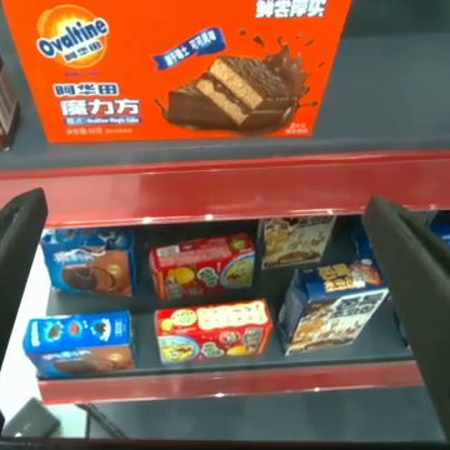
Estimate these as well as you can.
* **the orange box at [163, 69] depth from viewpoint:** 0.23 m
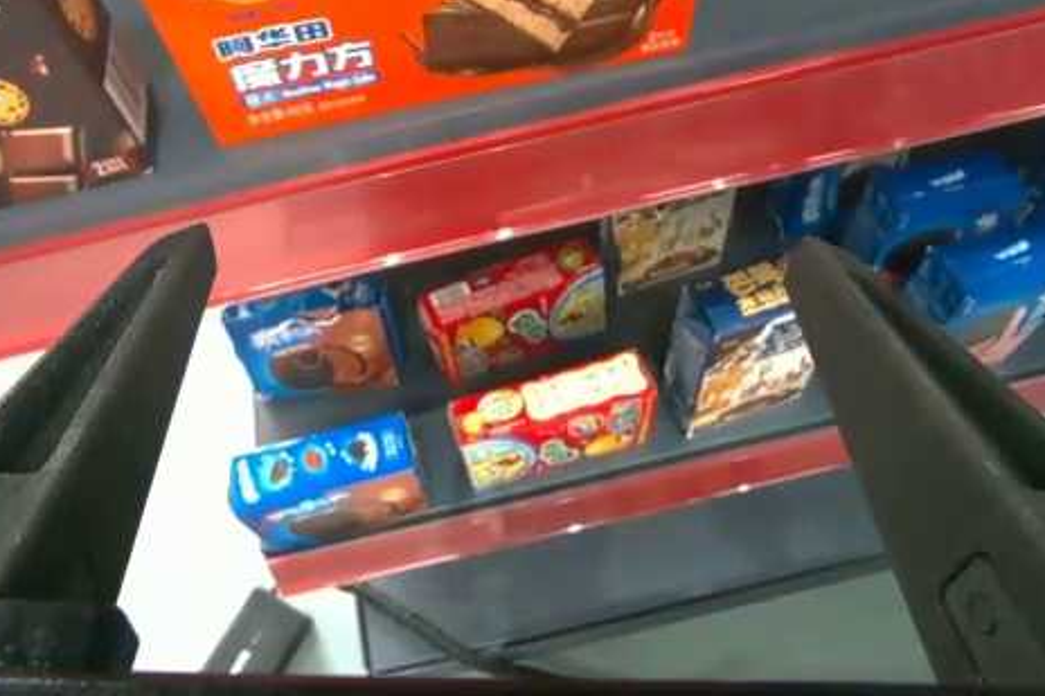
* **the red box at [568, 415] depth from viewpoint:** 0.55 m
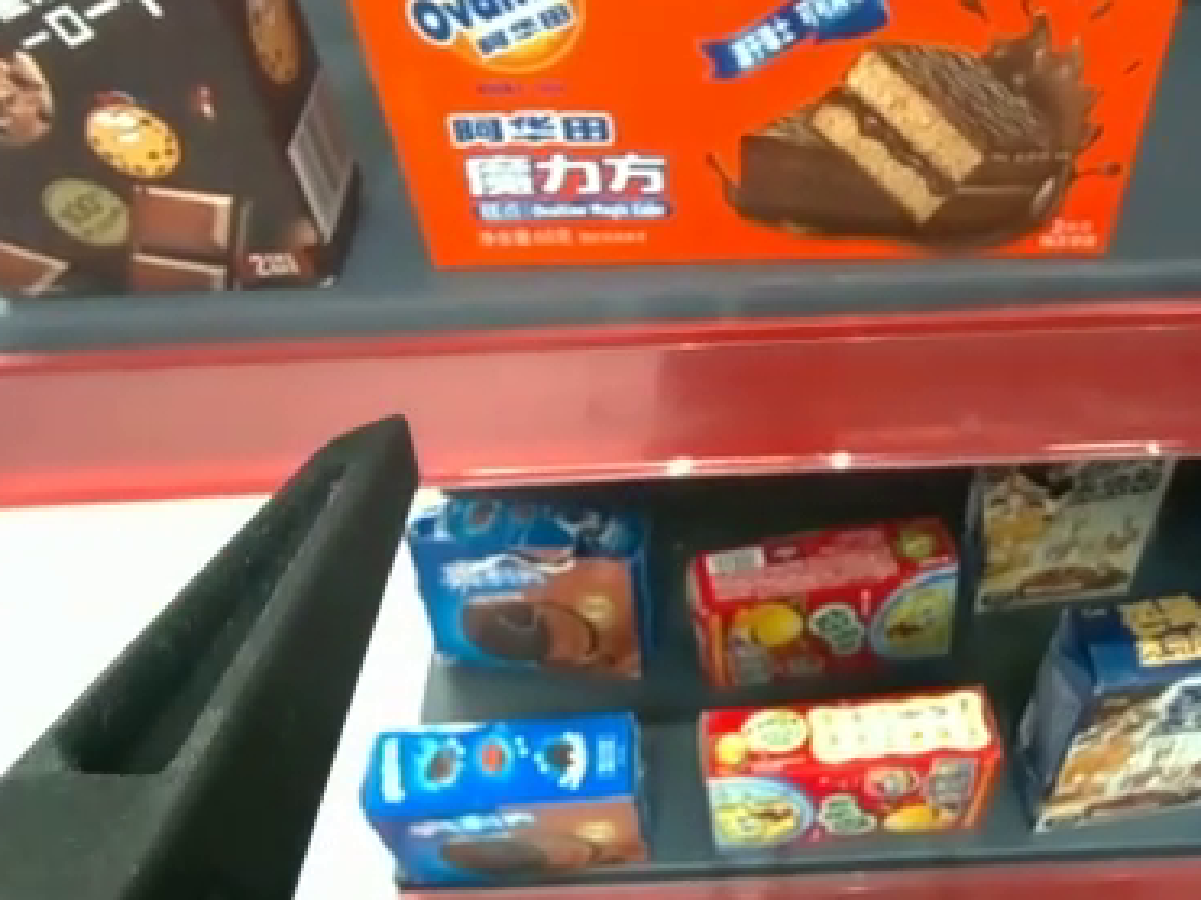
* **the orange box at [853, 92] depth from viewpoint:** 0.23 m
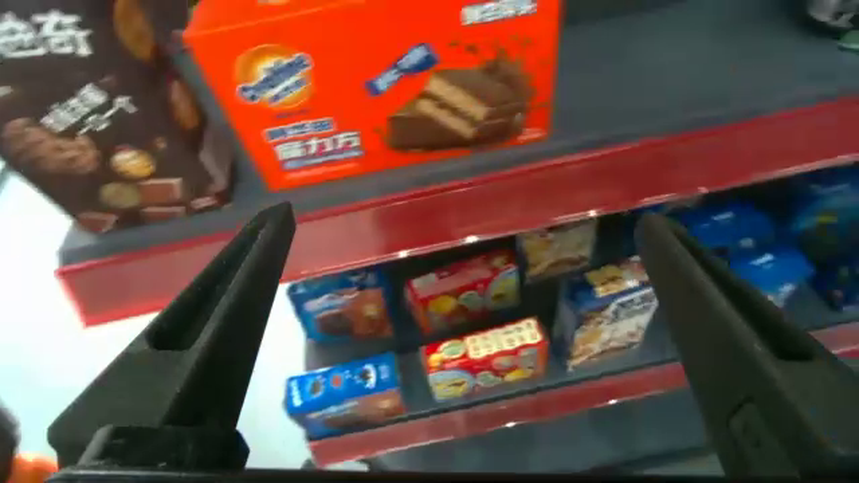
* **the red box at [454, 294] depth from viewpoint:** 0.60 m
